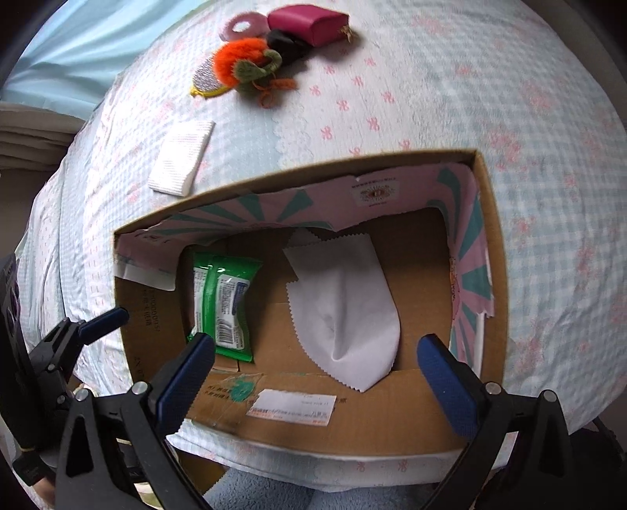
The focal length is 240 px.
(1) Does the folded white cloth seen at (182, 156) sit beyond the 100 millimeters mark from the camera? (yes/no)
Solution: yes
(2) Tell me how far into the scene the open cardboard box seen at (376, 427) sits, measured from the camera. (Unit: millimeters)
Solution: 126
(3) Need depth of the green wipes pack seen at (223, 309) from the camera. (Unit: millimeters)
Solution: 215
